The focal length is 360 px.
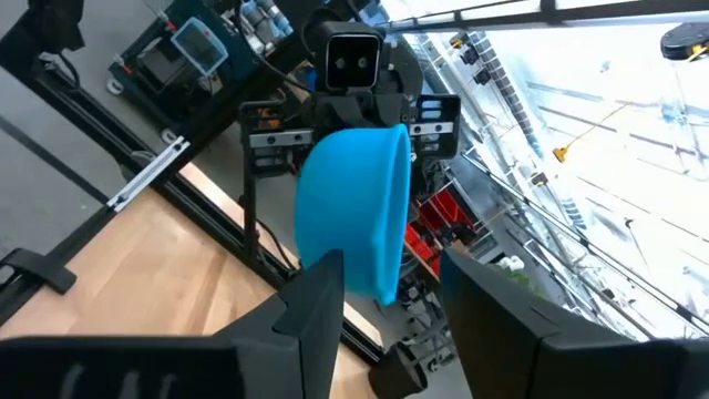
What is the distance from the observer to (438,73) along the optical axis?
4812 millimetres

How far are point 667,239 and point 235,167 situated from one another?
4574mm

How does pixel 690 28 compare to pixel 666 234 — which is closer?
pixel 690 28

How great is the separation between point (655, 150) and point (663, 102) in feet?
1.935

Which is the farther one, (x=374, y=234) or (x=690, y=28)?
(x=690, y=28)

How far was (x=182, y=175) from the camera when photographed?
67.8 centimetres

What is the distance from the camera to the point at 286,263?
31.53 inches

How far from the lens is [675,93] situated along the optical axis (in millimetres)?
2664

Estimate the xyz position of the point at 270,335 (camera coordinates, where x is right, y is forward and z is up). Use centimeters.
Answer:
(-1.4, 5.8, -2.1)

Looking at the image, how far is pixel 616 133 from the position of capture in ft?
11.540

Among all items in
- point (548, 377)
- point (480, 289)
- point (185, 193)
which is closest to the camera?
point (548, 377)

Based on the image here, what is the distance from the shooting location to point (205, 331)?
1.639 ft

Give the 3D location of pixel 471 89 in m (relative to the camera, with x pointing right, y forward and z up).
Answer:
(1.541, 4.785, 1.507)

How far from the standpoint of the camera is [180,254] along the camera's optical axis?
1.847 feet

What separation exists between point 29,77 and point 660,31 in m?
3.321

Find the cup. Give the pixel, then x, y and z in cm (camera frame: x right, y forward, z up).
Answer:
(349, 205), at (-0.2, 11.6, -0.1)

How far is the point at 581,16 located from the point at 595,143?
269.5 centimetres

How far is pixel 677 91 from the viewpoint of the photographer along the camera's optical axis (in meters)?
2.630
